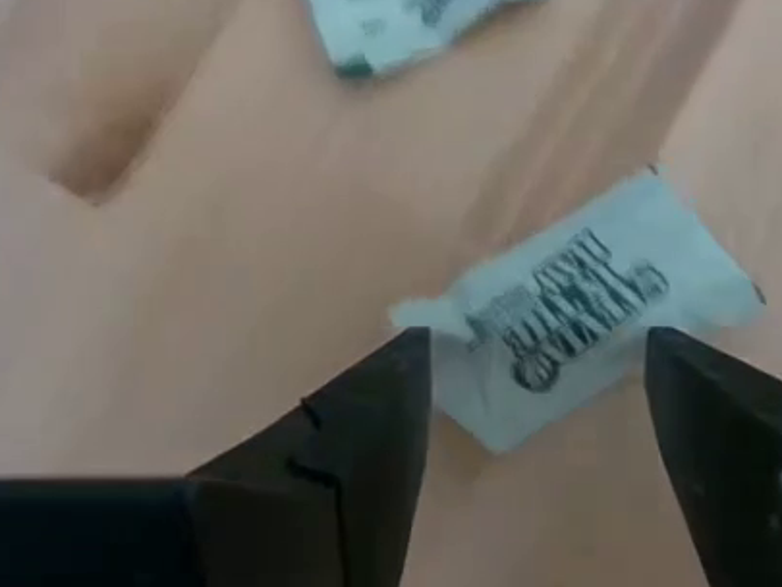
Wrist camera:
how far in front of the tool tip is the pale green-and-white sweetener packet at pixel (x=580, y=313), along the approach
1.3 centimeters
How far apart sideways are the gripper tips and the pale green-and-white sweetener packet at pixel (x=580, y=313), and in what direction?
0.9 centimeters to the right
